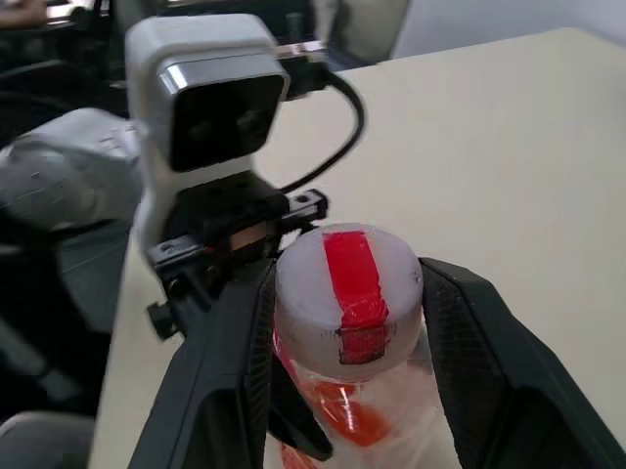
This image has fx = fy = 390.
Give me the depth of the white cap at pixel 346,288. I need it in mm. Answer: I'd estimate 91 millimetres.
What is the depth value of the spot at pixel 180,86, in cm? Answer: The camera is 11.2 centimetres from the spot at pixel 180,86.
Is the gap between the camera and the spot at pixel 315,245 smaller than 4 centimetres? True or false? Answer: false
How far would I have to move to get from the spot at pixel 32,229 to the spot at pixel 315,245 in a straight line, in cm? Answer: That's roughly 23.8 centimetres.
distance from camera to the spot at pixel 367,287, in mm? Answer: About 91 millimetres.
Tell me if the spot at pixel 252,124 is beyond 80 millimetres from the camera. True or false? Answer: true
